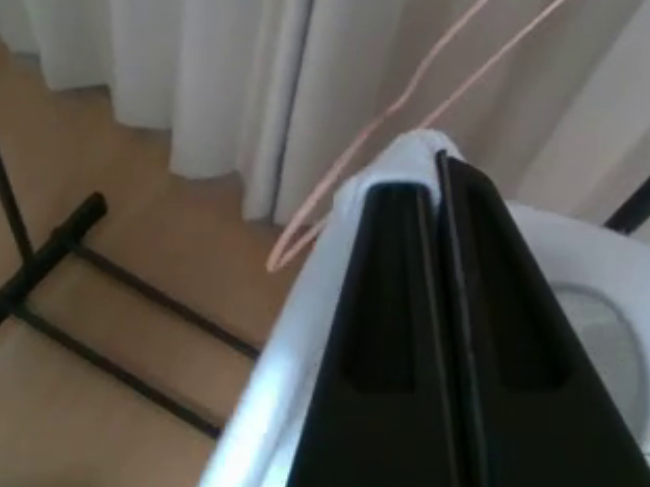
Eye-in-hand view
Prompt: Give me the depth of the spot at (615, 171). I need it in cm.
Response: Approximately 100.1 cm.

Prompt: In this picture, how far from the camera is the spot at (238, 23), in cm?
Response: 112.3 cm or so.

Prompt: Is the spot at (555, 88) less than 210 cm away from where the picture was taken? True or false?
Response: true

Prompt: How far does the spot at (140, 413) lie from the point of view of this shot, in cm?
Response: I'd say 127.1 cm.

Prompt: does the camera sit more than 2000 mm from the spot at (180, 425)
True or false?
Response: false

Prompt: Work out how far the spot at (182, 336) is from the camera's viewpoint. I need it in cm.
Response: Maybe 135.0 cm.

